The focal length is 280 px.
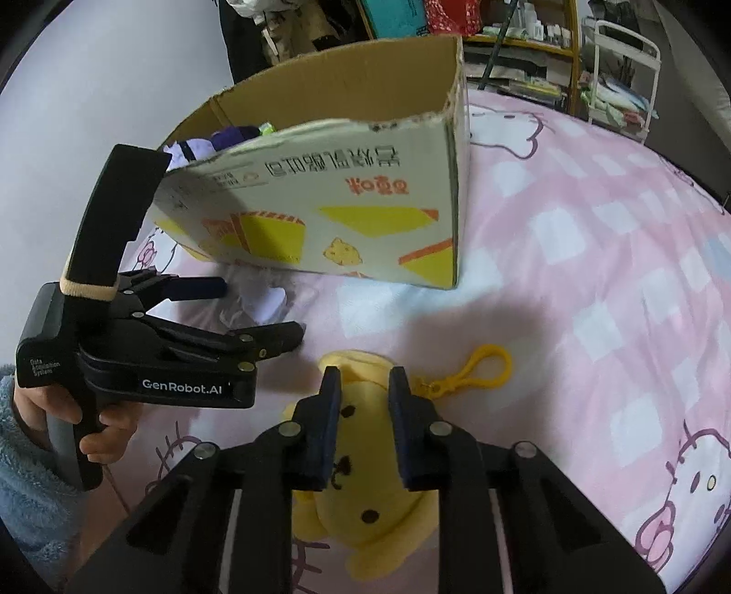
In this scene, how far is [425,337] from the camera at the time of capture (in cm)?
15.8

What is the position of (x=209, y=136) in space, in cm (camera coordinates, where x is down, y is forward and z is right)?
(-17.1, 22.1, -15.8)

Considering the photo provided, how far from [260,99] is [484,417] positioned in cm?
30.9

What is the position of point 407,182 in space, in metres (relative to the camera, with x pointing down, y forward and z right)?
(-0.045, 0.098, 0.016)

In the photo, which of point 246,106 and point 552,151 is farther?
point 246,106

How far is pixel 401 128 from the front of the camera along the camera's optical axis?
76 mm

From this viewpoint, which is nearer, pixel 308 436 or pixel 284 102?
pixel 308 436

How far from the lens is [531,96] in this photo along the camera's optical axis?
611 millimetres

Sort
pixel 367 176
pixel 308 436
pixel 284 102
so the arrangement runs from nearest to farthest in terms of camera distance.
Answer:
1. pixel 308 436
2. pixel 367 176
3. pixel 284 102

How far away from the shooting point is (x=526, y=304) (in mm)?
147

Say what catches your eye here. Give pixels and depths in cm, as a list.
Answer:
- clip [484,370]: 13.9 cm
- bag [260,301]: 19.0 cm
- bedspread [594,273]: 13.8 cm
- box [343,205]: 12.0 cm

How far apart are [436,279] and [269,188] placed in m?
0.102

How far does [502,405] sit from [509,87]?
3.272 feet

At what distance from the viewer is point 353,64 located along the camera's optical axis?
6.29 inches

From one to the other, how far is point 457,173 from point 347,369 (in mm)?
99

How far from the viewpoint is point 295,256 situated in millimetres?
179

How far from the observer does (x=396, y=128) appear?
76 millimetres

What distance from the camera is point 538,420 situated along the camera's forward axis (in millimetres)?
118
